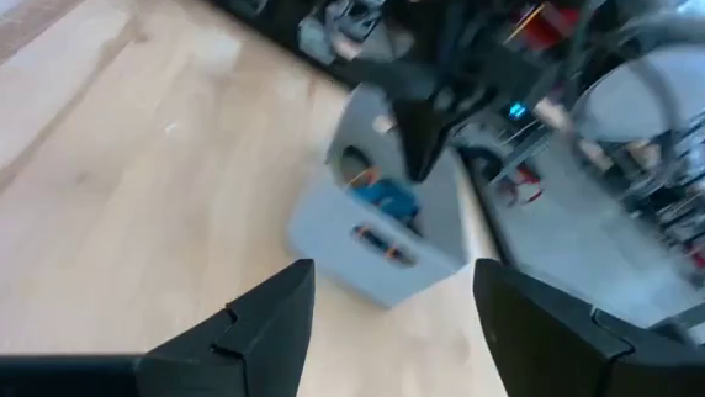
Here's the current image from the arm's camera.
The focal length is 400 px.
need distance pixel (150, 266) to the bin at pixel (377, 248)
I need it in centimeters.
15.5 centimeters
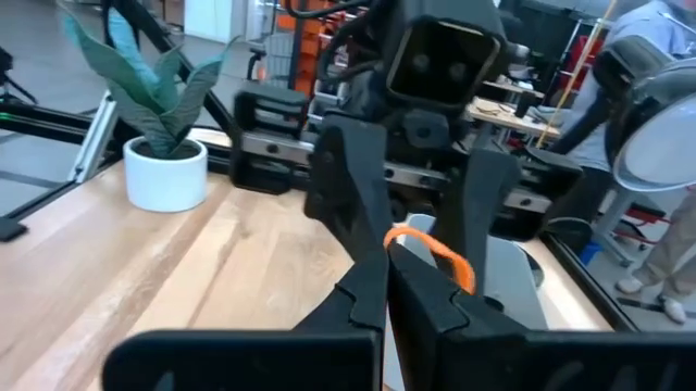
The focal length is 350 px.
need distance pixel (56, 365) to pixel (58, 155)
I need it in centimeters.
240.7 centimeters
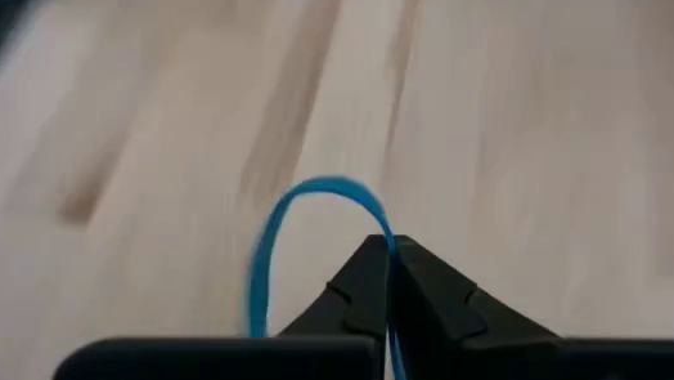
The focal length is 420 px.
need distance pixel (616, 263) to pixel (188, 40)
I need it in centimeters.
25.6 centimeters
